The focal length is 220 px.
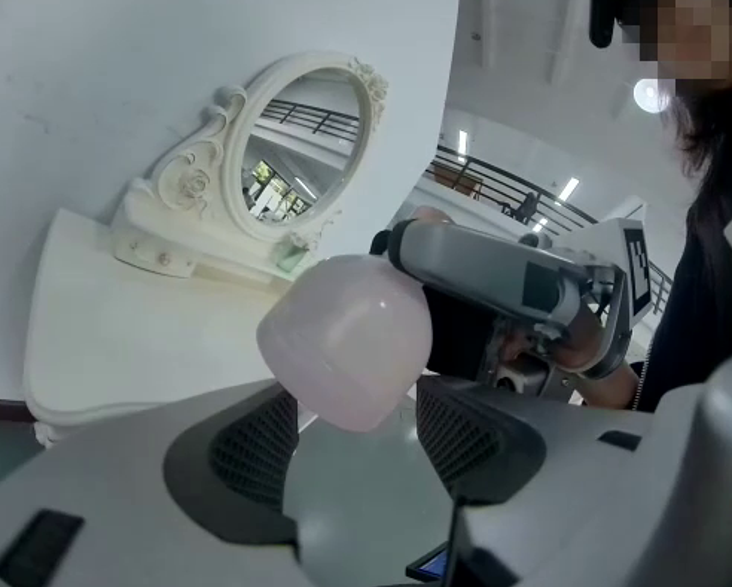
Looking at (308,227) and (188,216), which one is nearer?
(188,216)

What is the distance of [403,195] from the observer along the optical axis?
53.72 inches

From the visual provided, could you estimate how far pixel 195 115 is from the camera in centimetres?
32.7

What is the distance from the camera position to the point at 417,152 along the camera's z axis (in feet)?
3.75

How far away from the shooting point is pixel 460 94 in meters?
3.30

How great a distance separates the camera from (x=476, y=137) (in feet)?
12.74

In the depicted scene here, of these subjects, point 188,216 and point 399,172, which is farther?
point 399,172

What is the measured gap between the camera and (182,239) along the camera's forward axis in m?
0.36

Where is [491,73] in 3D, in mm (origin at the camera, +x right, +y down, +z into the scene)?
(2415, -4071, 2712)

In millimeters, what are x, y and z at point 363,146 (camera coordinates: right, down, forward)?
(-9, -562, 753)

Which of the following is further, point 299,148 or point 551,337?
point 299,148

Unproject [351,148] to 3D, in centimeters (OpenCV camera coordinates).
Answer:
(-5.7, -57.3, 77.7)

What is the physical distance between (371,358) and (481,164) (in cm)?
413.2

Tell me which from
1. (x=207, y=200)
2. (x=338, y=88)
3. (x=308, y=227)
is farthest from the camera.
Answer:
(x=308, y=227)

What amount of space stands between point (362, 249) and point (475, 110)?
4582 millimetres

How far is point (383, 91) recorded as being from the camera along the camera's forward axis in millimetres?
596

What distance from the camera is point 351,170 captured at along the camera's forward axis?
804mm

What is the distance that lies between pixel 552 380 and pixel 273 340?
0.477 feet

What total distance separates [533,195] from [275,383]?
4.12 meters

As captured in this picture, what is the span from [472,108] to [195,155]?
5236 millimetres

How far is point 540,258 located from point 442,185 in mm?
3614

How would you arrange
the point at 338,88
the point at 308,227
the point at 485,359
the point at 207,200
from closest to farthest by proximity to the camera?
the point at 485,359 < the point at 207,200 < the point at 338,88 < the point at 308,227

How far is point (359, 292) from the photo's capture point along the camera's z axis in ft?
0.29
